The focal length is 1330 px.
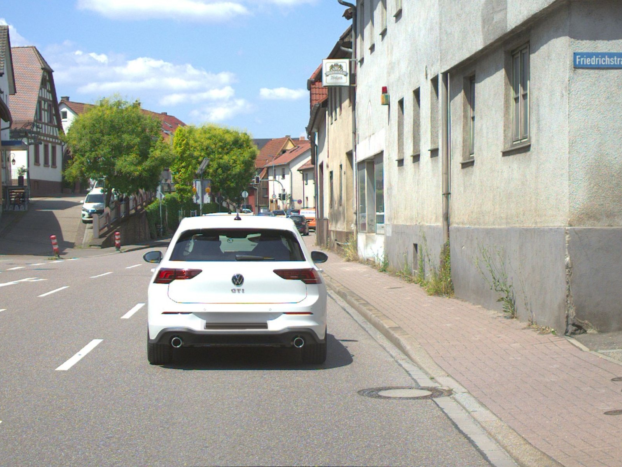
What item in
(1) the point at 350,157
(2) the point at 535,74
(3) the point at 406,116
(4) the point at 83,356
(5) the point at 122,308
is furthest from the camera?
(1) the point at 350,157

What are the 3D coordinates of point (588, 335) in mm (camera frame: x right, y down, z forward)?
(2740, 1003, 13217)

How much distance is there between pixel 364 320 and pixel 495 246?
2587 millimetres

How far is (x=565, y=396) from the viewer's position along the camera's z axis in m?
10.4

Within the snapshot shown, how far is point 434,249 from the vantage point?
23.1m

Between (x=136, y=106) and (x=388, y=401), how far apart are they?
2254 inches

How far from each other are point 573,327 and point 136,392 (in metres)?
4.62

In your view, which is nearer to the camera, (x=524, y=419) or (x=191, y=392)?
(x=524, y=419)

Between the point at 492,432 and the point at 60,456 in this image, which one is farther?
the point at 492,432

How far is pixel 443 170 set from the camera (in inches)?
880

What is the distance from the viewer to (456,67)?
19.8 metres

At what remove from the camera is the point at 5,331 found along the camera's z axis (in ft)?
53.3

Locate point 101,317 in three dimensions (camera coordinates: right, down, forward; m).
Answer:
(-2.96, 1.18, 18.74)

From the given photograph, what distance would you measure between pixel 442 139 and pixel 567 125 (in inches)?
349

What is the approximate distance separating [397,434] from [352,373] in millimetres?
3360

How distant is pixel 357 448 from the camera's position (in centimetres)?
861

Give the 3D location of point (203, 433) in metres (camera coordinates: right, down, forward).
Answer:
(-0.74, 1.36, 9.12)

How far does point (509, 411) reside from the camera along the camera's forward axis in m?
9.99

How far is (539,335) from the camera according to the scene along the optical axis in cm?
1407

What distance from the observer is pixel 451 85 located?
840 inches

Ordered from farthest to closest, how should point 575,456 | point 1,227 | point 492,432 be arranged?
point 1,227, point 492,432, point 575,456

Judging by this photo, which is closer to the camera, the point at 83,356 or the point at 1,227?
the point at 83,356

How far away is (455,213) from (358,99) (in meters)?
19.1
